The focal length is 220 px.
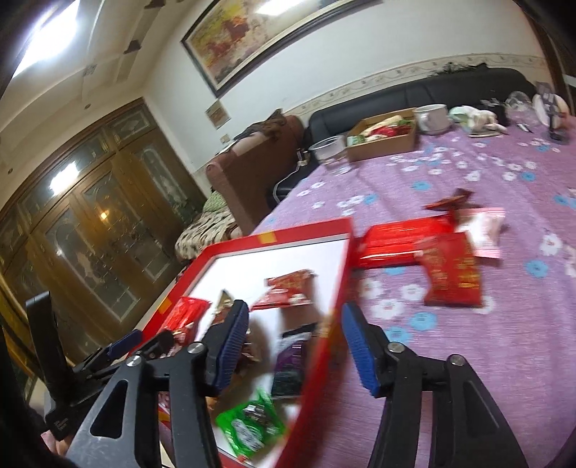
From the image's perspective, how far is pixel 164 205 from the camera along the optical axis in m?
2.715

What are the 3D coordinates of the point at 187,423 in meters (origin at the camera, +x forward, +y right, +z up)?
(0.041, -0.029, -0.048)

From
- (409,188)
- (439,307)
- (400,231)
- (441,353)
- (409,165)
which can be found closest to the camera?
(441,353)

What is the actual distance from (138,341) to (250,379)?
0.533 ft

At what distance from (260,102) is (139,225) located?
2.152 meters

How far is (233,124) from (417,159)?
7.684 ft

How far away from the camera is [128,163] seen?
224.8 cm

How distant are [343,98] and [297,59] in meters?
0.530

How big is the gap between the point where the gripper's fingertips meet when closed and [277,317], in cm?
8.6

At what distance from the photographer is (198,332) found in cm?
23.5

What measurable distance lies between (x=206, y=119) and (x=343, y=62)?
5.807 ft

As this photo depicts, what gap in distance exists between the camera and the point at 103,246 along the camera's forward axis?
2034 millimetres

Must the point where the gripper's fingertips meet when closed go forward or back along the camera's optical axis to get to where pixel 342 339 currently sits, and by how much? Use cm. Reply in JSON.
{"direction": "forward", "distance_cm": 3.5}

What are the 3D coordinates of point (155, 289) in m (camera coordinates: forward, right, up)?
(2.578, -1.887, -0.576)

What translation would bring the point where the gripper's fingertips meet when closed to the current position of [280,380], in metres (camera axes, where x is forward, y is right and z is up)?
(0.009, -0.010, -0.058)

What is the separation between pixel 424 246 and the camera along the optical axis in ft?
0.565

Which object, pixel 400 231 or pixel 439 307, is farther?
pixel 400 231

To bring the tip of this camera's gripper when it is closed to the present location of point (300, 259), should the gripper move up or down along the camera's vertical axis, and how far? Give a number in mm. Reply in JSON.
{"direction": "up", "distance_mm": 23}

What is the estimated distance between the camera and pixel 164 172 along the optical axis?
2.691m

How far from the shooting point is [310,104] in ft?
5.290

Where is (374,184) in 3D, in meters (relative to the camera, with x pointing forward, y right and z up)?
(0.335, 0.133, 0.103)

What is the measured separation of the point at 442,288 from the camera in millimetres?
135

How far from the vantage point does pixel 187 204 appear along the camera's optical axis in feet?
9.847

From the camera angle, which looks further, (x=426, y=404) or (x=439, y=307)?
(x=439, y=307)

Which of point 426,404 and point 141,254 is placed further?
point 141,254

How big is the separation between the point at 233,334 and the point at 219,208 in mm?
2571

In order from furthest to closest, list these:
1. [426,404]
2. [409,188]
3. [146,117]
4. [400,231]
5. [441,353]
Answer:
[146,117] → [409,188] → [400,231] → [441,353] → [426,404]
